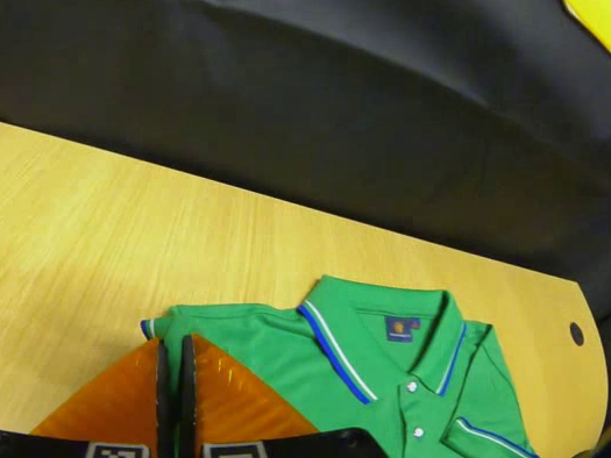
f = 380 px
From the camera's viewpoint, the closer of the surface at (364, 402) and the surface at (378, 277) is the surface at (364, 402).
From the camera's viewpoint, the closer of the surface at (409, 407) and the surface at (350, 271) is the surface at (409, 407).
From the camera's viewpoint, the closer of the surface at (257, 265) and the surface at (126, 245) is the surface at (126, 245).
